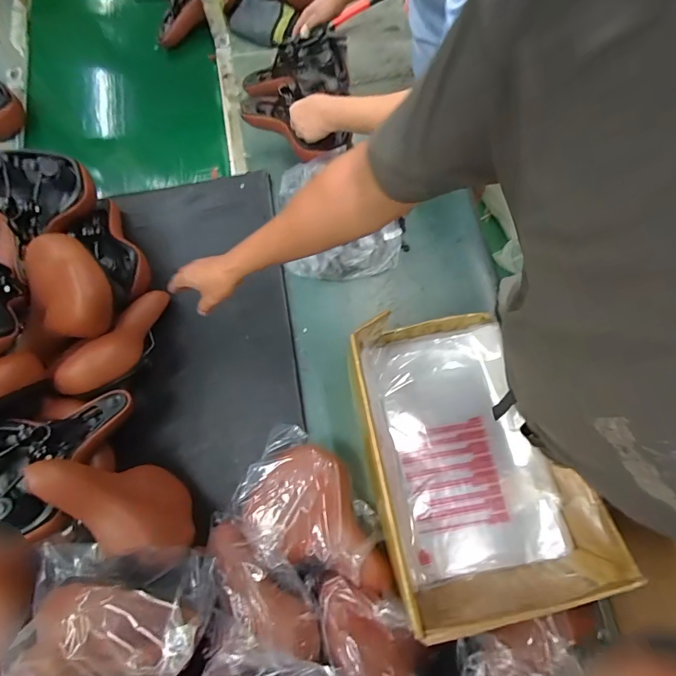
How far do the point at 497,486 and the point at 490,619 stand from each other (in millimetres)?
233

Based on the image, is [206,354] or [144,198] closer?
[206,354]

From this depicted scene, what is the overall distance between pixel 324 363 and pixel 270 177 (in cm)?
44.6

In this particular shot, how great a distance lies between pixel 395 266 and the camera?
2.739 feet

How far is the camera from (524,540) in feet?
2.08

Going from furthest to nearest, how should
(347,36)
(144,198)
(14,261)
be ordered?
(347,36), (144,198), (14,261)

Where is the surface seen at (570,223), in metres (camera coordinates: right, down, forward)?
(0.150, -0.074, 0.253)

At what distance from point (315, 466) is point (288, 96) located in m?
0.71

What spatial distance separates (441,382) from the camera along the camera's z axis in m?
0.73

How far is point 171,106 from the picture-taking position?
121.1 centimetres

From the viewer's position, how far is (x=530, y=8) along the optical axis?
22.2cm

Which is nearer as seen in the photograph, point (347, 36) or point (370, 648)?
point (370, 648)

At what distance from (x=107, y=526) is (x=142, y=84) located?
1168mm

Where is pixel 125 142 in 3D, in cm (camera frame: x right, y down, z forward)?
(-70.0, -64.4, 129.6)

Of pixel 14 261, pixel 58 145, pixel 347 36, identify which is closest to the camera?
pixel 14 261

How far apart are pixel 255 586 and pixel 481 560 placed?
354 millimetres

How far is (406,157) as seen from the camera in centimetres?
36.4

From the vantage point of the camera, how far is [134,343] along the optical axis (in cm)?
70.3

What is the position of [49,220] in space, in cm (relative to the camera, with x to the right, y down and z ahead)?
(-53.8, -21.9, 73.6)

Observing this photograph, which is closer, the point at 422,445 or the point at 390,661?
the point at 390,661

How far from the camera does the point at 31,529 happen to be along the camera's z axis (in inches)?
22.01

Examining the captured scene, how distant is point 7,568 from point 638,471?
810 mm

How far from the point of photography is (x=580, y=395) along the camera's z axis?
0.31 meters
